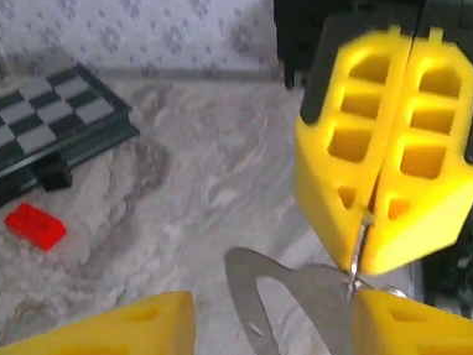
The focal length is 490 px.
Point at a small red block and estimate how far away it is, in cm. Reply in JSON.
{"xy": [31, 223], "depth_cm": 52.4}
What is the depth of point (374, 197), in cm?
12.2
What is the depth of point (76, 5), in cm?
79.9
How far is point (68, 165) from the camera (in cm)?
61.1
